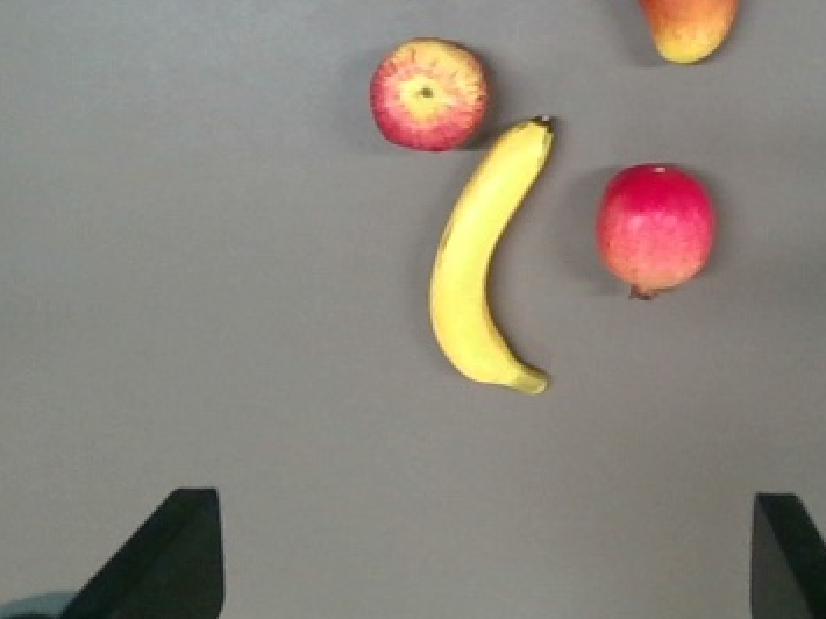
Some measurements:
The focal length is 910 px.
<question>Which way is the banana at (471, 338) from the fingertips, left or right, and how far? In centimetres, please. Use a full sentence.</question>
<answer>The TCP must translate sideways to align with the banana at (471, 338), by 3.9 centimetres to the left.</answer>
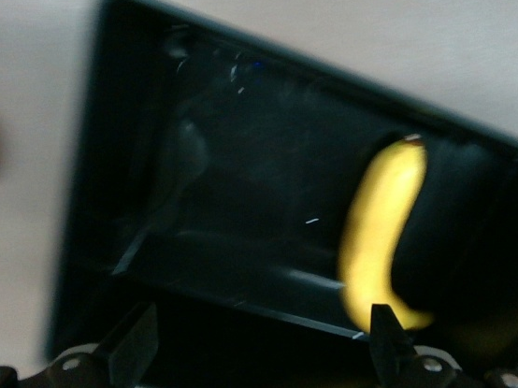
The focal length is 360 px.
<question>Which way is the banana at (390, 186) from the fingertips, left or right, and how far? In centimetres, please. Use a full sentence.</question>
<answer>The TCP must translate sideways to align with the banana at (390, 186), by 8.7 centimetres to the right.</answer>
